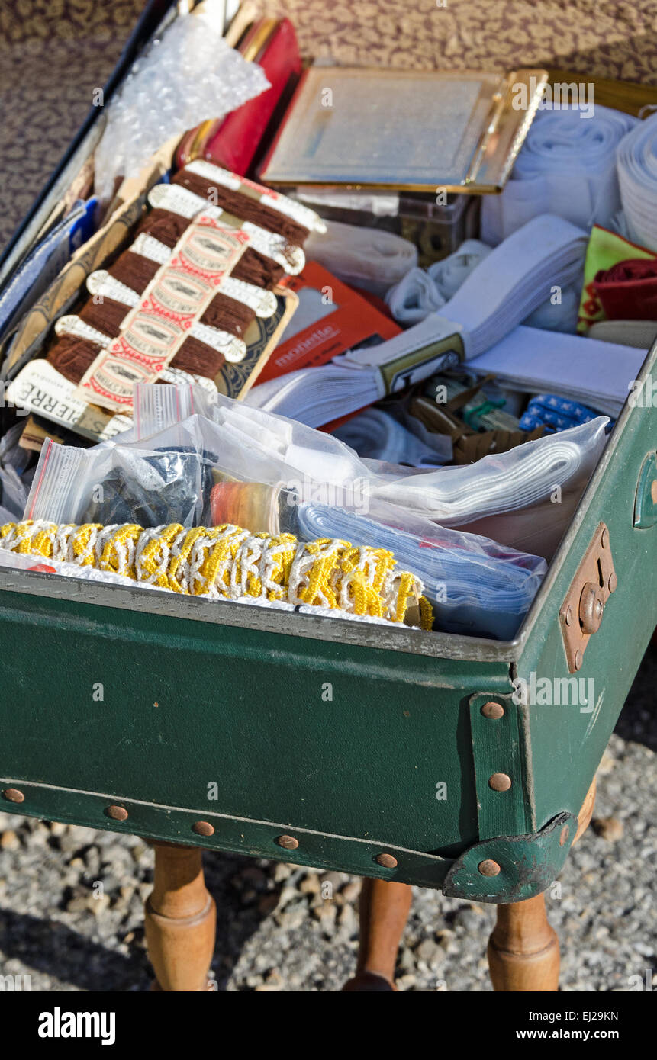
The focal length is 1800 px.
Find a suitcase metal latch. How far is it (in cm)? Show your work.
Pixel: (587, 597)
Edges: (568, 671), (604, 524)
Apparent span = √((604 − 568)² + (671 − 524)²) = 151 px
True span ≈ 7.4 cm
Depth = focal length × true span / apparent span = 1800 × 7.4 / 151 = 88.2 cm
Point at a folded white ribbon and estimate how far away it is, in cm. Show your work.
Pixel: (564, 367)
Edges: (475, 358), (636, 377)
Apparent span = √((636 − 475)² + (377 − 358)²) = 162 px
True span ≈ 10.5 cm
Depth = focal length × true span / apparent span = 1800 × 10.5 / 162 = 116.7 cm
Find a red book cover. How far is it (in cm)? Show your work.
Pixel: (259, 108)
Edges: (225, 168), (292, 24)
Apparent span = √((292 − 225)² + (168 − 24)²) = 159 px
True span ≈ 11.5 cm
Depth = focal length × true span / apparent span = 1800 × 11.5 / 159 = 130.2 cm
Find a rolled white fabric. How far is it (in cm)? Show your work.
Pixel: (458, 322)
Edges: (280, 415), (586, 239)
Apparent span = √((586 − 280)² + (415 − 239)²) = 353 px
True span ≈ 23.3 cm
Depth = focal length × true span / apparent span = 1800 × 23.3 / 353 = 118.8 cm
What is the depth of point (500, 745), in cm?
83.3
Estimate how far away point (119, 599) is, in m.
0.86
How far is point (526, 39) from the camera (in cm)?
134.3
